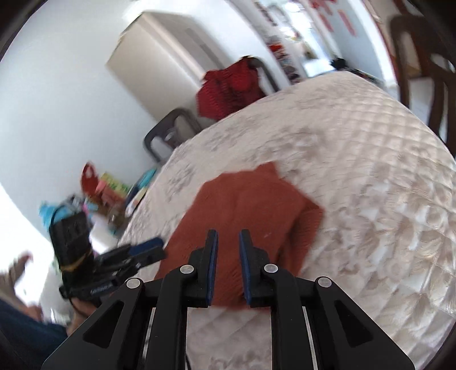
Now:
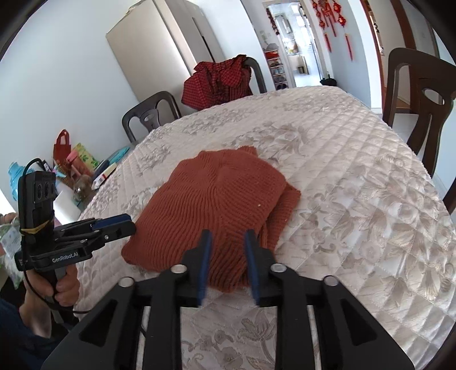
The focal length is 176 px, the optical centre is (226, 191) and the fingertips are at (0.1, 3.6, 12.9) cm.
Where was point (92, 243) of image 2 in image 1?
[124, 273]
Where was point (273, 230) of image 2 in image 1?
[297, 253]
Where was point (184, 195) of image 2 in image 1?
[210, 218]
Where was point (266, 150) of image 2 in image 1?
[288, 161]
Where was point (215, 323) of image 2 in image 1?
[246, 344]
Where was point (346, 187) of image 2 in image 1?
[371, 195]
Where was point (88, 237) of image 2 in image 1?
[121, 268]
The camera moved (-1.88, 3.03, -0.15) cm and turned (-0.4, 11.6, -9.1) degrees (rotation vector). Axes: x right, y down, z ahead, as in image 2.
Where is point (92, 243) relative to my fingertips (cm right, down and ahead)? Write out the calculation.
Same point in image 1: (124, 273)
Lens distortion: too large to triangulate
Depth ~ 13.3 cm
Right of the camera ~ -13.6 cm
Down from the camera ~ 5.3 cm
From the fingertips = (right, down, depth) - fingertips = (-13.6, 5.3, 13.3) - (0.1, 3.6, 12.9) = (-13.7, 1.7, 0.4) cm
Between the fingers? no
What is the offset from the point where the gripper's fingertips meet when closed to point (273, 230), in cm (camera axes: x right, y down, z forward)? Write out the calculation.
Same point in image 1: (297, 253)
Lens distortion: too large to triangulate
Depth ~ 15.5 cm
Right of the camera ~ 4.3 cm
Down from the camera ~ 3.6 cm
From the fingertips = (right, down, depth) - fingertips = (4.3, 3.6, 15.5) - (0.1, 3.6, 12.9) = (4.2, 0.0, 2.6) cm
Between the fingers? no
